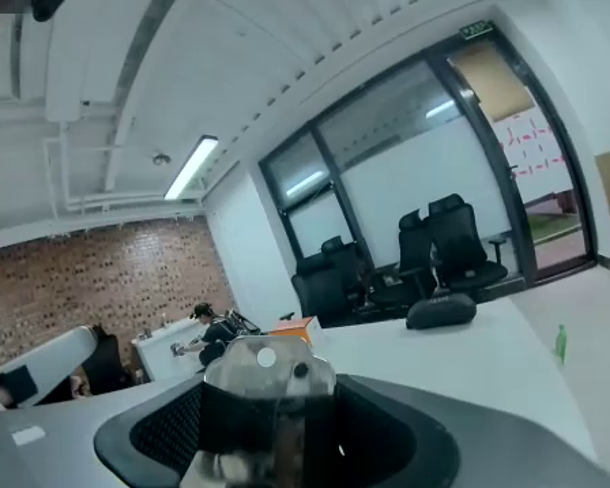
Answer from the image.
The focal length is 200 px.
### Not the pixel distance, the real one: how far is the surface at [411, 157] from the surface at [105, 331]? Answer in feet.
13.4 feet

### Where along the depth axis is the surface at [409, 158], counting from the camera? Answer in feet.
6.9 feet

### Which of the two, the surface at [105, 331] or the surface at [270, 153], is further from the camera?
the surface at [270, 153]

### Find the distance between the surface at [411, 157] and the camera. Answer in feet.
6.9 feet

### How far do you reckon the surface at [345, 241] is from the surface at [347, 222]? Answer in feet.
0.8 feet

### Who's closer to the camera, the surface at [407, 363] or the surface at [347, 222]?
the surface at [407, 363]

